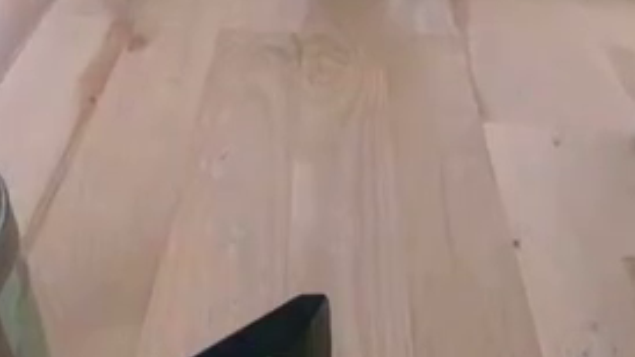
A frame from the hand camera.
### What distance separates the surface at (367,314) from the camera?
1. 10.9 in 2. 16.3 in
1

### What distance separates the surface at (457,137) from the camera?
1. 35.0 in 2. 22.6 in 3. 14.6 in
3

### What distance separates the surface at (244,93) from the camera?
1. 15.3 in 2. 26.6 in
1

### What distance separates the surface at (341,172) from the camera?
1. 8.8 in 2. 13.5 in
2

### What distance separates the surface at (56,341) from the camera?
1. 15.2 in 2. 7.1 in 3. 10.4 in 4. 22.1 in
3

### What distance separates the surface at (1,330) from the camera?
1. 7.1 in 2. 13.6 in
1

